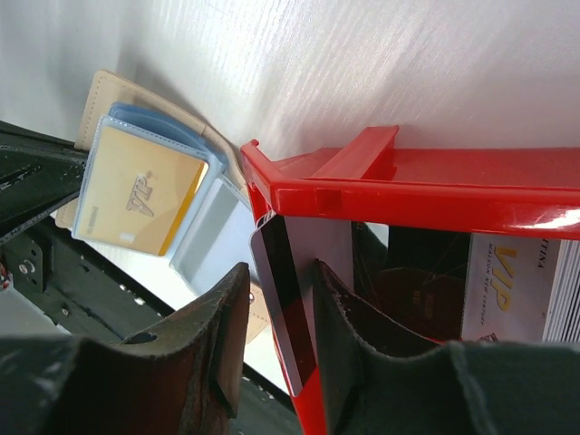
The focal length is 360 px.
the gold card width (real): 53 mm.
